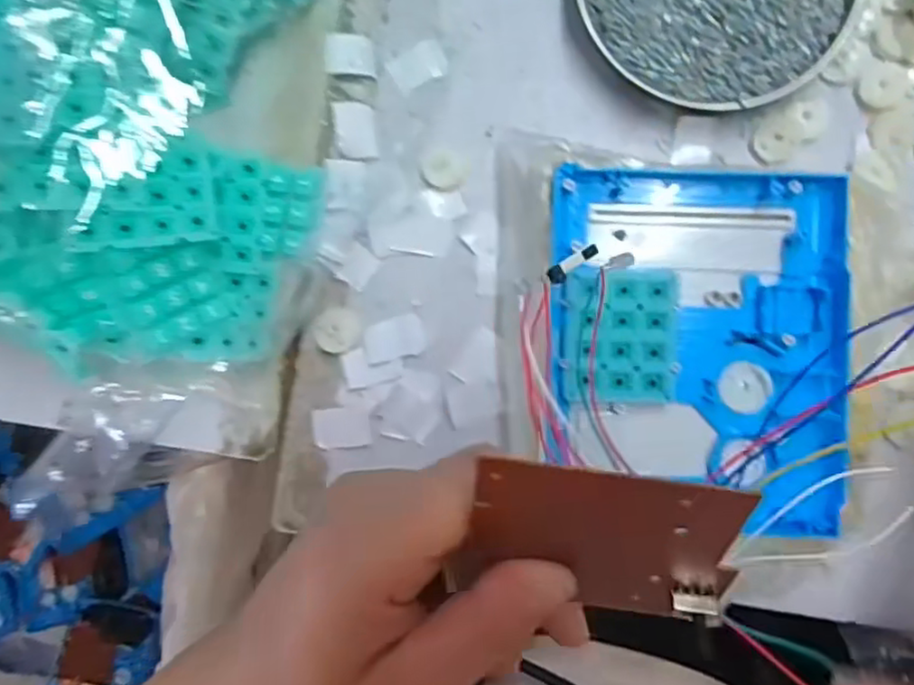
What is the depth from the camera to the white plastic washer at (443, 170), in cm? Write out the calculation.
Opposite edges: (420, 170), (467, 170)
Physical size parallel to the image plane ≈ 2.4 cm
Size in pixels = 467 − 420 = 47 px
Focal length ≈ 660 px
Distance from the camera = focal length × physical size ÷ size in pixels = 660 × 2.4 ÷ 47 = 33.7 cm
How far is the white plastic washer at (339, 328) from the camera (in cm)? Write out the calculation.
Opposite edges: (311, 331), (362, 331)
Physical size parallel to the image plane ≈ 2.6 cm
Size in pixels = 362 − 311 = 51 px
Distance from the camera = focal length × physical size ÷ size in pixels = 660 × 2.6 ÷ 51 = 33.6 cm
